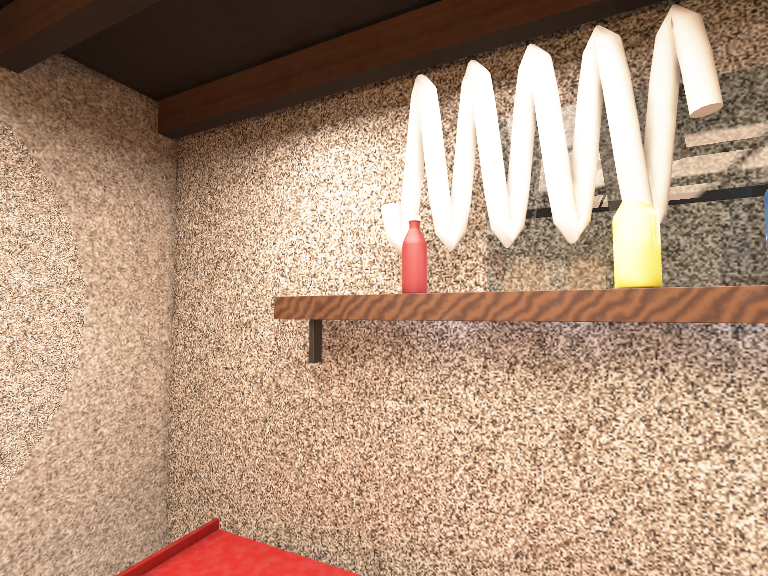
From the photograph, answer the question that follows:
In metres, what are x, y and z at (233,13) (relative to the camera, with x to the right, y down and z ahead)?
(-0.517, -0.943, 1.364)

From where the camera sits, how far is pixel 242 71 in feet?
5.425

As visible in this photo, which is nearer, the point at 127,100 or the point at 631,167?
the point at 631,167

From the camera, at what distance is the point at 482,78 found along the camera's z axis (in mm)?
1158

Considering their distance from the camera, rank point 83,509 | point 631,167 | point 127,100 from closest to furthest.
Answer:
point 631,167, point 83,509, point 127,100

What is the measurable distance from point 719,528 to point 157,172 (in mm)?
2460

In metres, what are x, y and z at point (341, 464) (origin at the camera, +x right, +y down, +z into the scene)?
(-0.162, 0.672, 1.511)

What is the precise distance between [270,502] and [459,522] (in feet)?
2.640

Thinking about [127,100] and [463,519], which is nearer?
[463,519]

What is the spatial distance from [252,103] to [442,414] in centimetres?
141.9

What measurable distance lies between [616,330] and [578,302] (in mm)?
262

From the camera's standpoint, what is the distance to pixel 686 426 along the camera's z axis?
106.1 centimetres

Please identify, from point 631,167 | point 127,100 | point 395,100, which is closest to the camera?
point 631,167

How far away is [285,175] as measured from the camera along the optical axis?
1.704m

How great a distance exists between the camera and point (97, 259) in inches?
65.80

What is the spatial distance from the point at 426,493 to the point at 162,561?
941 millimetres

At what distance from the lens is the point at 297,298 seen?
1357 mm

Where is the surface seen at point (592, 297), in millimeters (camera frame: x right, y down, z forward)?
(509, 23, 970)

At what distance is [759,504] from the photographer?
3.246ft

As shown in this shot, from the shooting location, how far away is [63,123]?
61.92 inches

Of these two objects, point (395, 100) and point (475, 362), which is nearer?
point (475, 362)

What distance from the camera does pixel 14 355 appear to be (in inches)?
55.74

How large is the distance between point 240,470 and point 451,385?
1.044 m
